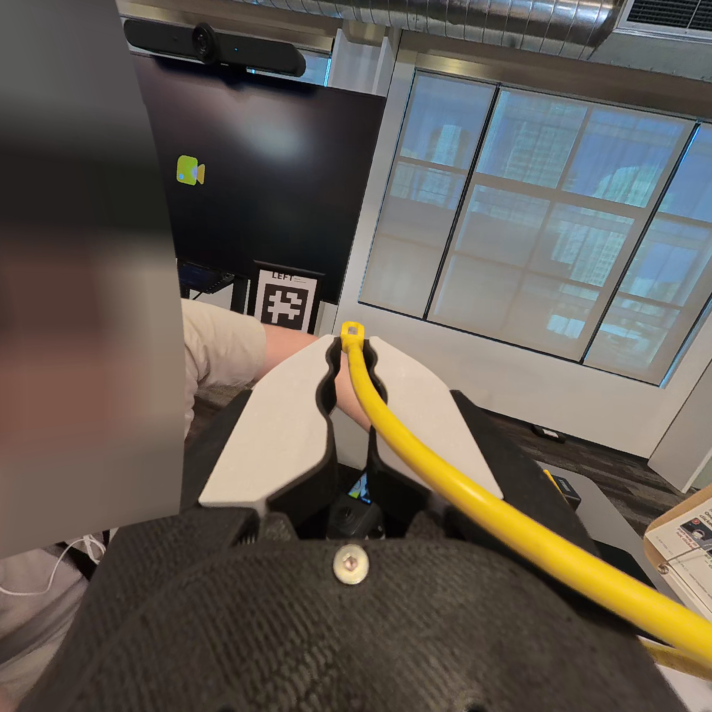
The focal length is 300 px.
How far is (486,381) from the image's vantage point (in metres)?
3.025

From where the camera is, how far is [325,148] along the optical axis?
144.9cm

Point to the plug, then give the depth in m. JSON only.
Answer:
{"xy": [352, 332], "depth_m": 0.140}

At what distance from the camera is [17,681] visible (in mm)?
299

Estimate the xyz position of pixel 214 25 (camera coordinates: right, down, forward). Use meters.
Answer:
(-1.239, -2.891, 2.615)

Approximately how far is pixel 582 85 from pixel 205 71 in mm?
2724

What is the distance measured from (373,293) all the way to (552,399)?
6.796 feet

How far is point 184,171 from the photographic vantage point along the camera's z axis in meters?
1.613

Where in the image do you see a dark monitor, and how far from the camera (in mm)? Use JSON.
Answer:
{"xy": [262, 185], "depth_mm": 1555}

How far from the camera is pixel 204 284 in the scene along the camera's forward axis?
1.658 meters

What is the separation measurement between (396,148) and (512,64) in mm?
1017

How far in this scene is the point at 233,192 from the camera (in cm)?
159.4

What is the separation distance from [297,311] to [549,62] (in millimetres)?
2957

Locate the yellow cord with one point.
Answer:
[443,462]

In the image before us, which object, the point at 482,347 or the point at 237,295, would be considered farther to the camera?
the point at 482,347

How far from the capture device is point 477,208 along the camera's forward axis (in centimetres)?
274.6

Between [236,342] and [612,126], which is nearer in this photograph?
[236,342]

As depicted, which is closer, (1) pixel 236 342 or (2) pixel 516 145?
(1) pixel 236 342

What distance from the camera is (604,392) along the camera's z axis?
112.06 inches

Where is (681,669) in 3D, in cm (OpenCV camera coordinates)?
(7.8, 7.5, 7.2)
